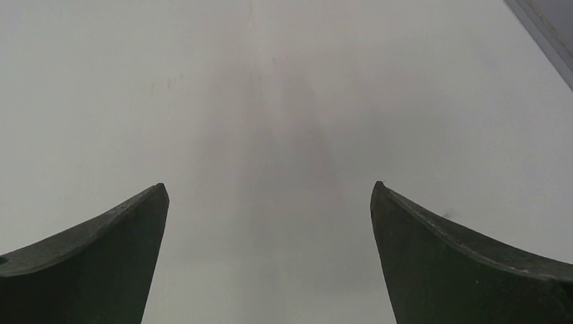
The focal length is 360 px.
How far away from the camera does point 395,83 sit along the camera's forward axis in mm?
292

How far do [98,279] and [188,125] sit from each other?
207 millimetres

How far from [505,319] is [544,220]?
0.671 feet

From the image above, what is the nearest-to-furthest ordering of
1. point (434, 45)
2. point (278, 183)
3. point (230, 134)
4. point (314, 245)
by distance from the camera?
point (314, 245), point (278, 183), point (230, 134), point (434, 45)

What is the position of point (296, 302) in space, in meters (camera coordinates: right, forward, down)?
(0.006, 0.216, 0.084)

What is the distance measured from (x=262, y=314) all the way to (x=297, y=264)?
0.118ft

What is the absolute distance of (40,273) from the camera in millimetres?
67

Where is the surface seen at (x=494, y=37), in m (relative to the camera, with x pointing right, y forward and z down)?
(0.178, 0.312, -0.107)

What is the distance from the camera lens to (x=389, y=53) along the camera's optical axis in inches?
12.21

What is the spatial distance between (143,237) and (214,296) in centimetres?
11.4

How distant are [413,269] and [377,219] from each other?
1.36 inches

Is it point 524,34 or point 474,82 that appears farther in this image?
point 524,34

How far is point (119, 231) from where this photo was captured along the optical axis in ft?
0.333

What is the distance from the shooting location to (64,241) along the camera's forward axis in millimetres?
86

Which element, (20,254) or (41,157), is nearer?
(20,254)

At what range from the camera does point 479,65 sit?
0.973 ft

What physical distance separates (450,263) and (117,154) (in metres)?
0.257

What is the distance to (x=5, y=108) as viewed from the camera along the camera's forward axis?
30.8 cm

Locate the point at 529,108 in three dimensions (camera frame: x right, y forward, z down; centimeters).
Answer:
(18.1, 27.3, -4.0)

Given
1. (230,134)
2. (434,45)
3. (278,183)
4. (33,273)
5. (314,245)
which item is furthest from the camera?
(434,45)

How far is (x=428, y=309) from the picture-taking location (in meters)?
0.099

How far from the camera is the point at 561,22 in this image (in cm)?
32.3

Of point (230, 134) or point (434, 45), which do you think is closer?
point (230, 134)
